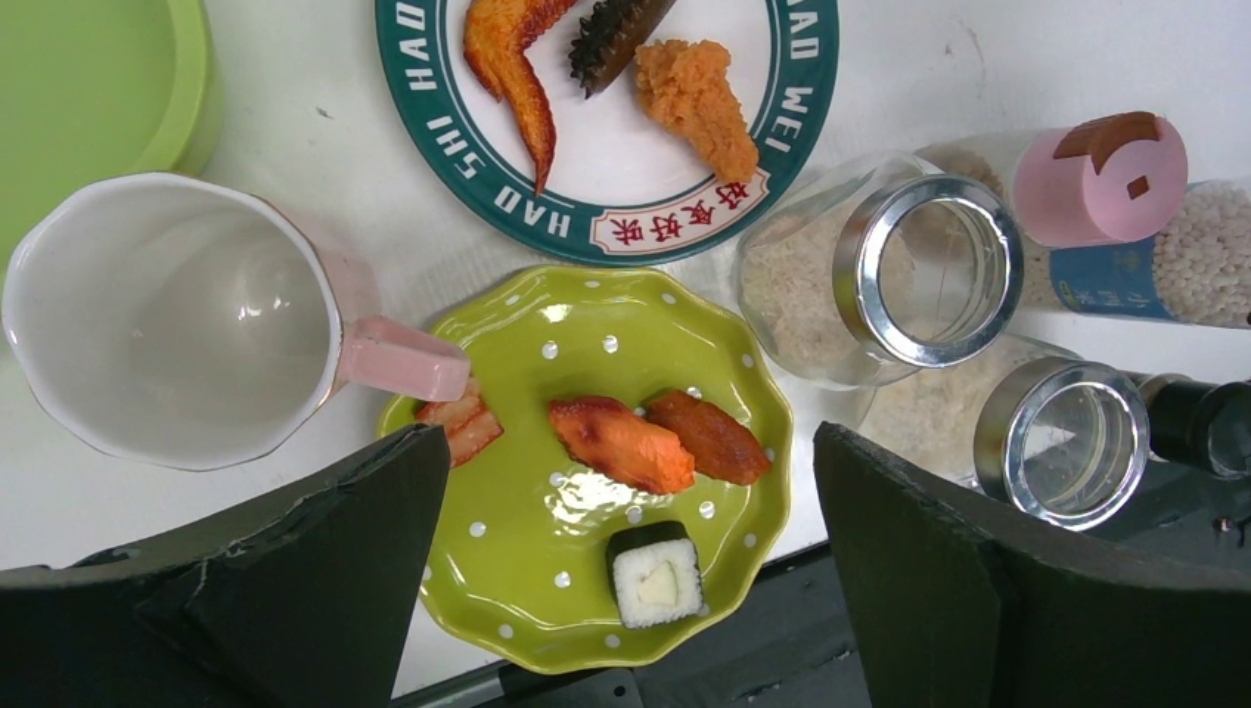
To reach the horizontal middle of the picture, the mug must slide right.
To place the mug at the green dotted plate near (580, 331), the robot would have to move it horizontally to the right in the image.
